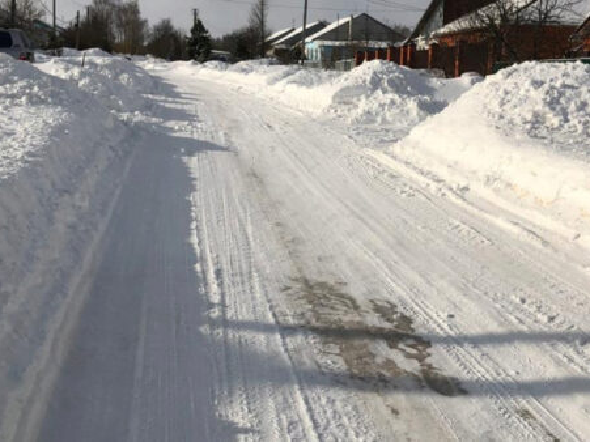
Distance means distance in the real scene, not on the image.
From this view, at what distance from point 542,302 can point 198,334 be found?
281 centimetres

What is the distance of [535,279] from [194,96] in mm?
19622

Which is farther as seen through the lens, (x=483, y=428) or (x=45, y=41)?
(x=45, y=41)

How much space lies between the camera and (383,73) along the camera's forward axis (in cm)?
1910

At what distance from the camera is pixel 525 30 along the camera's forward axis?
82.9 feet

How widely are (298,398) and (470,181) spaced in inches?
223

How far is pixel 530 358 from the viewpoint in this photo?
4.06 metres

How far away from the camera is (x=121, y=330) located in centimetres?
446

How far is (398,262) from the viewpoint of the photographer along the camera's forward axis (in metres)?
5.87

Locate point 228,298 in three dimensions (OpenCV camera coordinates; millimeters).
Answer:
(-556, 651, 5024)

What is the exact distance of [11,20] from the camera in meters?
44.5

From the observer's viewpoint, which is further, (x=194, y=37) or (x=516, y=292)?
(x=194, y=37)

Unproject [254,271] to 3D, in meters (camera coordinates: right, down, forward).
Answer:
(-0.38, 0.47, 5.63)

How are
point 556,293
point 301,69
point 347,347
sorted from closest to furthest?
point 347,347 → point 556,293 → point 301,69

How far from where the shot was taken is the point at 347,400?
12.0 ft

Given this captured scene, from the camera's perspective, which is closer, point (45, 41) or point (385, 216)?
point (385, 216)

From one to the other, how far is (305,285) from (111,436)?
238 centimetres

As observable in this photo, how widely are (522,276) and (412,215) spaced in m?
2.09

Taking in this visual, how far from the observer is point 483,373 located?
393 centimetres

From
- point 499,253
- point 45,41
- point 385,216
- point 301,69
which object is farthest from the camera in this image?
point 45,41

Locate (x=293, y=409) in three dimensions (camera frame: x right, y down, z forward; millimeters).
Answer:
(-7, 1127, 3567)

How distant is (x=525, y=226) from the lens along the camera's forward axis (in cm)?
667

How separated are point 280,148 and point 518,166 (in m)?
5.16
